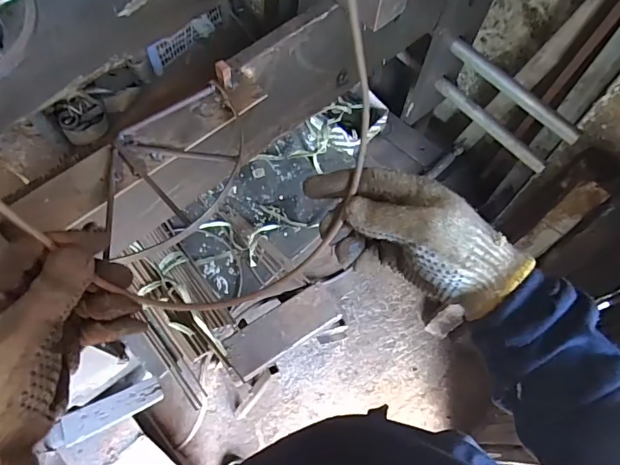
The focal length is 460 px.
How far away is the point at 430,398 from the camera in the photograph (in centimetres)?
123.4

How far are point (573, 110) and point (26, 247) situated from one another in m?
0.981

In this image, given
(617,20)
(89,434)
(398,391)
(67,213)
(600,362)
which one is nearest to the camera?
(600,362)

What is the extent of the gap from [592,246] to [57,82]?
98.0cm

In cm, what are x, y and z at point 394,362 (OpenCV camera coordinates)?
(23.3, 35.7, 127.5)

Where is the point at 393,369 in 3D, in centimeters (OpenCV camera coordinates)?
(22.8, 37.4, 126.8)

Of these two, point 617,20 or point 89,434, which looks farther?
point 89,434

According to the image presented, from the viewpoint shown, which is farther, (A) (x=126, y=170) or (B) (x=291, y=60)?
(B) (x=291, y=60)

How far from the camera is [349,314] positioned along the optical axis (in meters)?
1.325

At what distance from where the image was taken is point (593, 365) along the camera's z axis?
294 millimetres

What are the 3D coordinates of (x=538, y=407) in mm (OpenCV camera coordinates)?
(156, 120, 317)

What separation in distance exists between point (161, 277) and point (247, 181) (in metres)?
0.288

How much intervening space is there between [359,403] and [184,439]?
0.460 meters

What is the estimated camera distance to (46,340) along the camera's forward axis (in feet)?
0.864

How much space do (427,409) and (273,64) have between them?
1029mm

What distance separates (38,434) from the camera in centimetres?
27.3

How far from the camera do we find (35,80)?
0.623m

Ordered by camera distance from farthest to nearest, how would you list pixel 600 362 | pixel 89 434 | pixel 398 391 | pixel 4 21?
pixel 398 391 → pixel 89 434 → pixel 4 21 → pixel 600 362

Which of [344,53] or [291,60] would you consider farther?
[344,53]

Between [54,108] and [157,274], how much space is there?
831 mm

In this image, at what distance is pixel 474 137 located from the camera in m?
1.232

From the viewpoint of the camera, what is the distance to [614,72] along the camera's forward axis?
81.9 centimetres

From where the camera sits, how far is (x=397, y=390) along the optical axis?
49.12 inches
